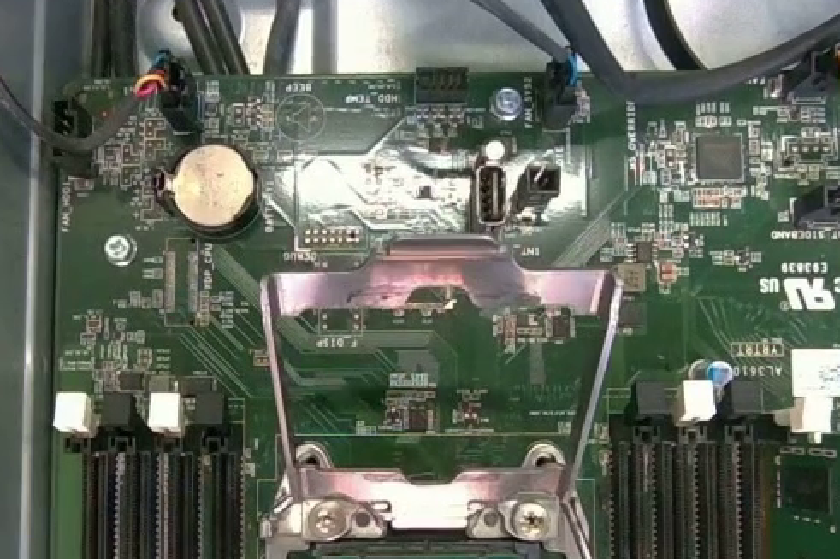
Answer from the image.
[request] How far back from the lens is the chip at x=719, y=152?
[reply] About 16.4 cm.
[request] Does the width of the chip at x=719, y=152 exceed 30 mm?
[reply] No.
